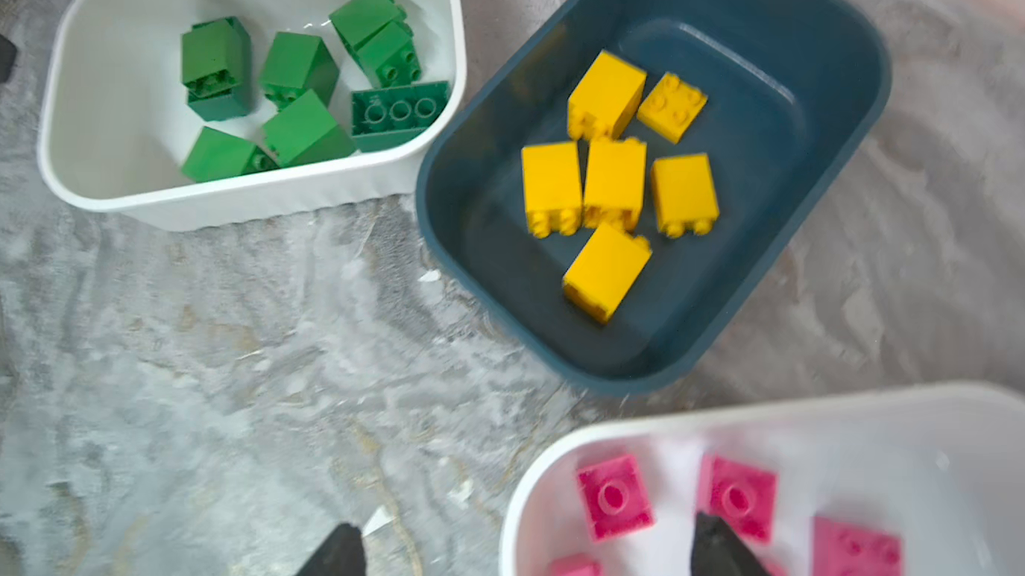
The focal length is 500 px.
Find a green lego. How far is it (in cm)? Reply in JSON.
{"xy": [308, 136], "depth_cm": 30.4}
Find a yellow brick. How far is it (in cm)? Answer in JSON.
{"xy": [610, 261], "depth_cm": 26.9}
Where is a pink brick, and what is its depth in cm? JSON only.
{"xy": [854, 553], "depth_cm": 23.3}
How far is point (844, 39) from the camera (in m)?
0.275
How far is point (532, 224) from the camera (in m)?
0.296
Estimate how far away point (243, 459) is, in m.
0.287
